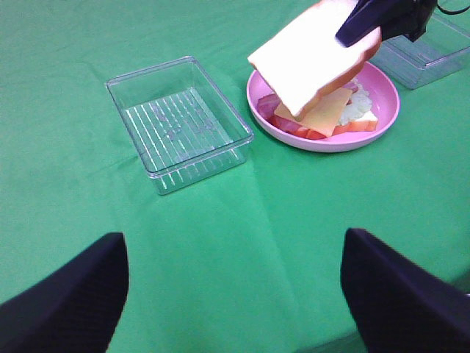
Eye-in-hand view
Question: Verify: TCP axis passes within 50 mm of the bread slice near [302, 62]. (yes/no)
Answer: No.

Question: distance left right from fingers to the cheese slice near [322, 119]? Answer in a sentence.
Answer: Laterally, the cheese slice near [322, 119] lies away from the gripper tips by 122 mm right.

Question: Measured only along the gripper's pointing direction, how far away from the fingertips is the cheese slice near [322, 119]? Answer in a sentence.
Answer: The remaining forward travel before the fingers are even with the cheese slice near [322, 119] is 366 mm.

